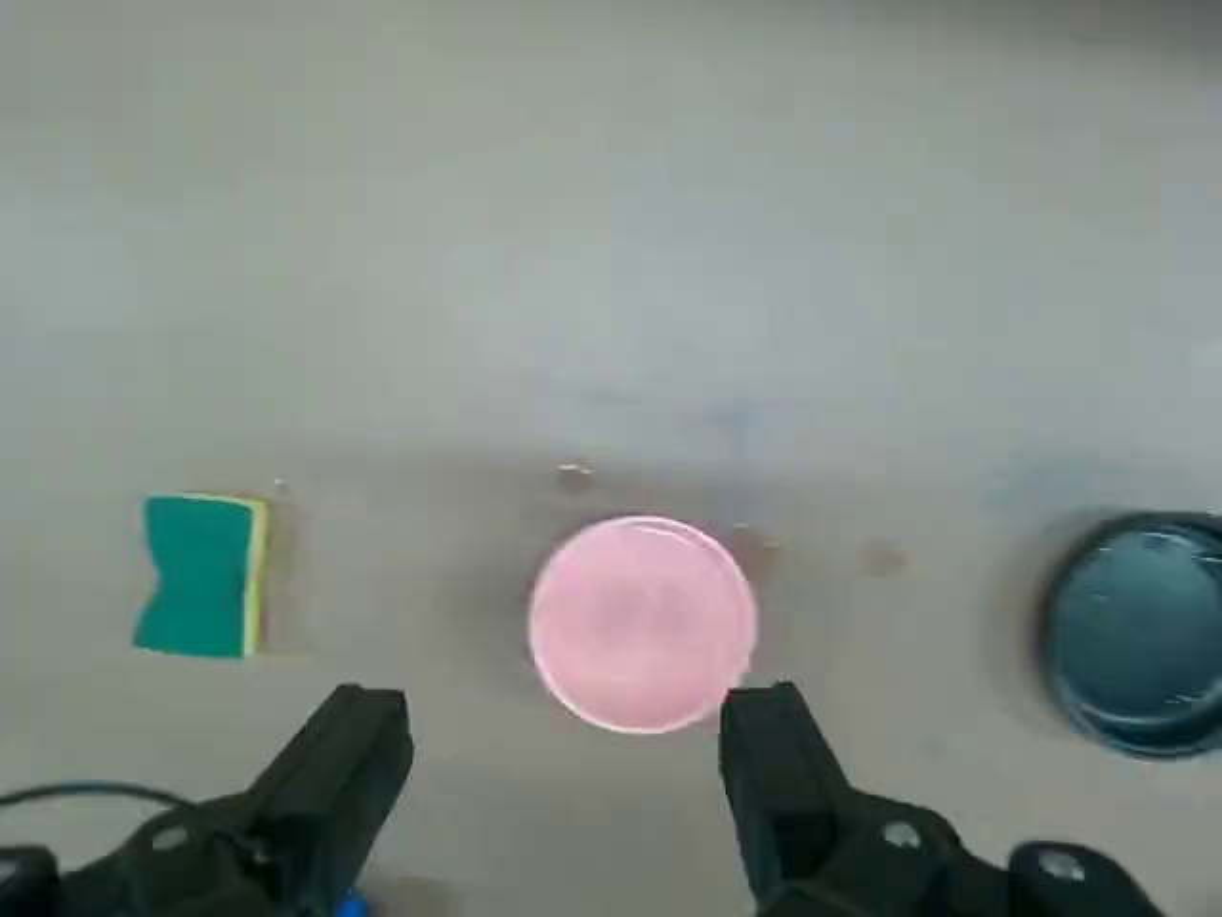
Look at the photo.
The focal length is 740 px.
[request] Give me the width of the bowl, please. (Unit: mm) Digits only.
[reply] 139
[request] How far would I have to move to get from the pan near (1148, 633) to the sponge near (203, 574) in a straight line in mm? Digits only.
[reply] 630
[request] Let's figure out how wide the sponge is. (Unit: mm) Digits only.
[reply] 68
[request] What's the overall length of the sponge in mm? Digits only.
[reply] 106
